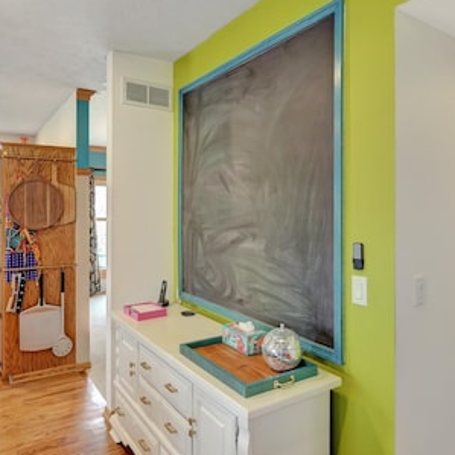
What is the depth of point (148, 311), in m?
2.656
